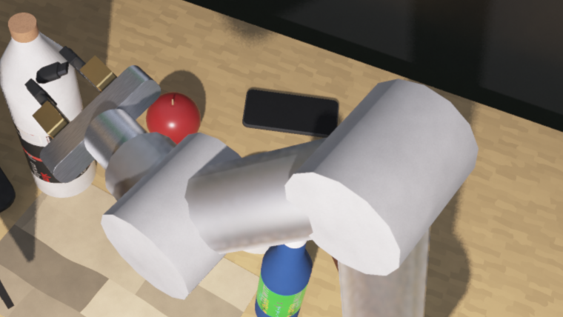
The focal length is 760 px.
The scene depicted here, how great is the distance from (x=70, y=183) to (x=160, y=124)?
0.148 meters

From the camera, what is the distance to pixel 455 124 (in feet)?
1.547

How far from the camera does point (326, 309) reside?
1.013m

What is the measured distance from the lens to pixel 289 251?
2.719ft

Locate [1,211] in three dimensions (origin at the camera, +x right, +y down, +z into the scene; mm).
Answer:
(-385, 73, 1042)

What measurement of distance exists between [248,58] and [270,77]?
51 mm

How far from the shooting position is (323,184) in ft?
1.467

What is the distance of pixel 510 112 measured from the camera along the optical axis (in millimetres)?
1343

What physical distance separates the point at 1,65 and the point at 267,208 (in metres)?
0.505

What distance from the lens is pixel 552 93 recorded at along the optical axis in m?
1.271

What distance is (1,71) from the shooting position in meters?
0.870

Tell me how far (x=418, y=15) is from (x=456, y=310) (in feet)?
1.602

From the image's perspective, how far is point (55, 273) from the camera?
3.291 ft

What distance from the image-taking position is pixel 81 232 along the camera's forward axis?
1038mm

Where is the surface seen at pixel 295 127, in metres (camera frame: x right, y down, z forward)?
(0.022, -0.048, 1.157)

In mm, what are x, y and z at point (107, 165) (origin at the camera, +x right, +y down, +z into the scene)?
(-142, 6, 617)
